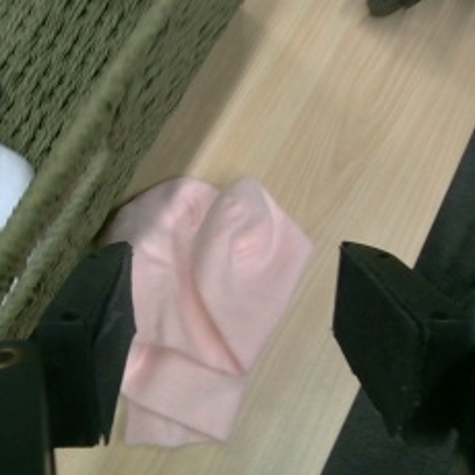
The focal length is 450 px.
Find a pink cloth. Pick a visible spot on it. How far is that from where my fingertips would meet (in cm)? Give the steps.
Where the fingertips would meet: pixel (230, 277), depth ≈ 11.4 cm
Pink cloth: pixel (209, 300), depth ≈ 21.5 cm
Ahead = object depth − fingertip depth = 21.5 − 11.4 = 10.1 cm
Right of the fingertips ≈ -0.1 cm
Down from the fingertips ≈ 1.8 cm
Total distance = √(ahead² + right² + down²) = √(10.1² + (-0.1)² + 1.8²) = 10.3 cm
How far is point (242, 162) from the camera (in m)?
0.26
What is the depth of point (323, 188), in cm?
26.7
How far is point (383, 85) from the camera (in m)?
0.28
